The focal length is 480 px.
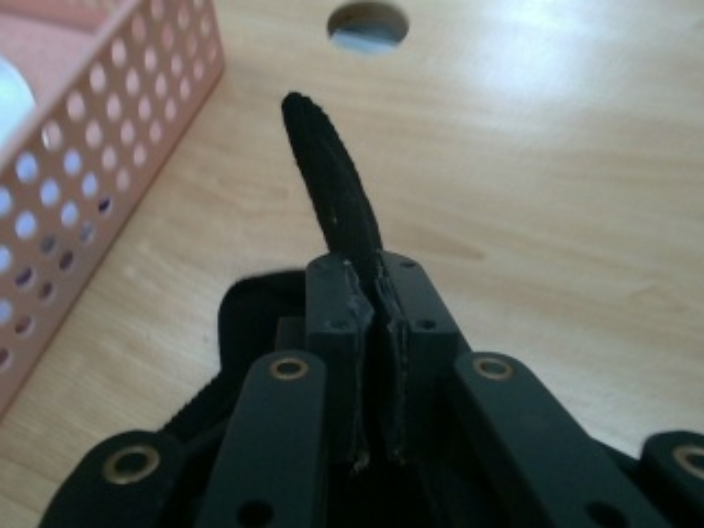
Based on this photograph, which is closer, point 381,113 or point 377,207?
point 377,207

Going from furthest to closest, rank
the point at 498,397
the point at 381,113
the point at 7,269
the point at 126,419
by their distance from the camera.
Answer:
1. the point at 381,113
2. the point at 126,419
3. the point at 7,269
4. the point at 498,397

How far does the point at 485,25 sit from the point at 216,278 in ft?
0.712

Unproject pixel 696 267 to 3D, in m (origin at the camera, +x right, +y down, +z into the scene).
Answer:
(0.152, 0.001, 0.221)

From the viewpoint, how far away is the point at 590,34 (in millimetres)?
285

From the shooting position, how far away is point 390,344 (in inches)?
3.26

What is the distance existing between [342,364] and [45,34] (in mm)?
323

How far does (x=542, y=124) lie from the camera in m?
0.256

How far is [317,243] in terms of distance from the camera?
0.738 ft

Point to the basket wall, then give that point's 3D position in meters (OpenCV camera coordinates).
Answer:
(51, 232), at (-0.118, -0.013, 0.179)

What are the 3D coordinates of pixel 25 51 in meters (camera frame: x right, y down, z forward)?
(-0.200, -0.130, 0.277)

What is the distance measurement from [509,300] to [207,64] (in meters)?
0.192

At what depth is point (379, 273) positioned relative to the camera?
0.337 ft

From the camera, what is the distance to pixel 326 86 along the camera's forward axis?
0.875ft

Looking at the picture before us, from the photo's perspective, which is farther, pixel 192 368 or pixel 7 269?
pixel 192 368

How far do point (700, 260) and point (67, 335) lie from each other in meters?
0.284

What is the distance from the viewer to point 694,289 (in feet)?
0.712

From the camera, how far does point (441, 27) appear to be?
0.943 feet
